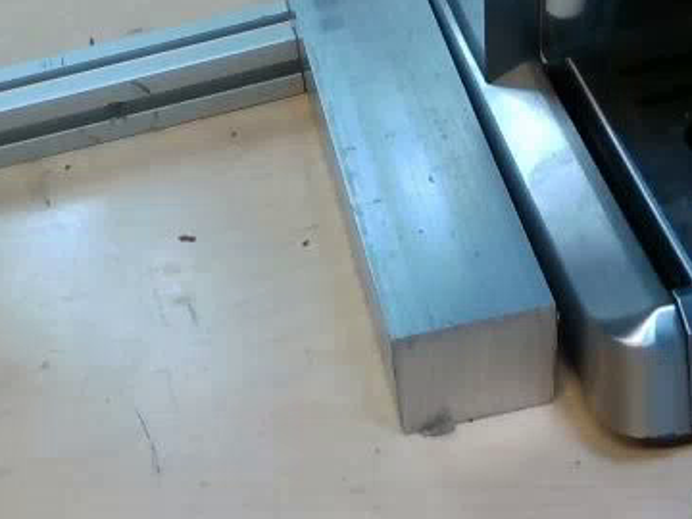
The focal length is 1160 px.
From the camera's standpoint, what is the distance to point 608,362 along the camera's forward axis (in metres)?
0.347

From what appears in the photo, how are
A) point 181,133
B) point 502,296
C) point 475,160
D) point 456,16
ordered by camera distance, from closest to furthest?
point 502,296
point 475,160
point 456,16
point 181,133

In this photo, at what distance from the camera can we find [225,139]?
0.500m

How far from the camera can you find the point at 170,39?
505mm

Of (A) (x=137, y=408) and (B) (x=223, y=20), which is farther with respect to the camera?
(B) (x=223, y=20)

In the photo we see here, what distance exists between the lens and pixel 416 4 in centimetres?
46.2

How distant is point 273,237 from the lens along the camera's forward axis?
0.457 meters

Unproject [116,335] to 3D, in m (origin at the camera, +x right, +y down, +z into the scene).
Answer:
(-0.086, 0.028, 0.432)

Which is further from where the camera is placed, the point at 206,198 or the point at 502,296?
the point at 206,198

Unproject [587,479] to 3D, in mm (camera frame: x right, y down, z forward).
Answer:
(75, 69, 369)

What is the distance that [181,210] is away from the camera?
1.552 ft

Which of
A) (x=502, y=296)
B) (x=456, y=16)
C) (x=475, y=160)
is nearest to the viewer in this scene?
(x=502, y=296)

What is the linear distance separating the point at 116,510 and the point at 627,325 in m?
0.173

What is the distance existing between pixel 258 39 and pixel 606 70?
0.154 metres

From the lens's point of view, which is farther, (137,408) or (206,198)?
(206,198)

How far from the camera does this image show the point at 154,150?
1.641 feet

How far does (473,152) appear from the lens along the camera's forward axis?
0.402m

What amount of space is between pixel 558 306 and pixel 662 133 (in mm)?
68

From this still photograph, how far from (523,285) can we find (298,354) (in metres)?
0.094

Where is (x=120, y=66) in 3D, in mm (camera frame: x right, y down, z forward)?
(-97, -83, 500)

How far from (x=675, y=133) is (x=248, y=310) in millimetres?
159

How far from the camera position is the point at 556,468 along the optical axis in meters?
0.372

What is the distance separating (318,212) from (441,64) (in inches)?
2.93
